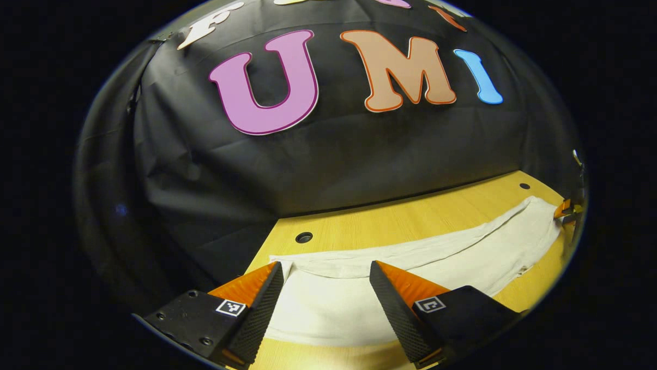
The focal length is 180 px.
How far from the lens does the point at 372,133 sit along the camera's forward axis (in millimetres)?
435

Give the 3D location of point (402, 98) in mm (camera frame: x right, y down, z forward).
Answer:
(200, -266, 387)

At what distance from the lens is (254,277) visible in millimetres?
104

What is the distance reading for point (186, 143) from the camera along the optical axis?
0.411 meters

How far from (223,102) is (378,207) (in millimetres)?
596

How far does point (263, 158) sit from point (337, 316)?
456 mm

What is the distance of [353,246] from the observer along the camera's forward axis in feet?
1.312

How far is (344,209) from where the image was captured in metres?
0.574

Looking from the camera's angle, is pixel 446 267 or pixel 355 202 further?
pixel 355 202

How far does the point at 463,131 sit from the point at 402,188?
12.18 inches

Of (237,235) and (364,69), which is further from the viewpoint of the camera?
(237,235)

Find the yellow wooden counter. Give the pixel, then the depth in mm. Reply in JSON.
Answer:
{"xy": [392, 222], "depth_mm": 455}

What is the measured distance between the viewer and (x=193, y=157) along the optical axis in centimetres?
43.2

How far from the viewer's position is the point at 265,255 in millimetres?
425

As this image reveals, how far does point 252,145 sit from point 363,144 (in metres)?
0.304

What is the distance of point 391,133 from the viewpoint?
1.429 ft

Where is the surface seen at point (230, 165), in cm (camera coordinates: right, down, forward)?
(-28.9, -6.9, 45.7)

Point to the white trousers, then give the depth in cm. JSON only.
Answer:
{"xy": [414, 263], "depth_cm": 28.6}

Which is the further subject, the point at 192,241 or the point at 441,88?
the point at 192,241
